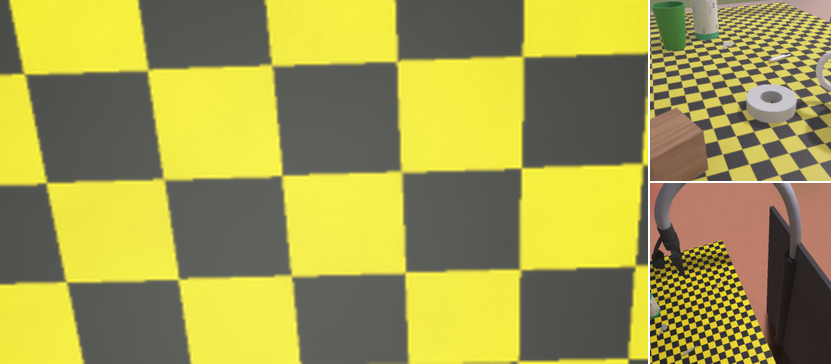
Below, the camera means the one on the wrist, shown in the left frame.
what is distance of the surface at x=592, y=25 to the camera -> 18.8 cm
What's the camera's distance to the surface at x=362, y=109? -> 19.9 cm
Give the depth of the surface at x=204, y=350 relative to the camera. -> 23.0 cm
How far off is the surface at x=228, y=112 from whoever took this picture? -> 20.1 cm
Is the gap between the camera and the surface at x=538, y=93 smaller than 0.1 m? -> no
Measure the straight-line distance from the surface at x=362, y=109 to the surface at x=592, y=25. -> 4.7 cm
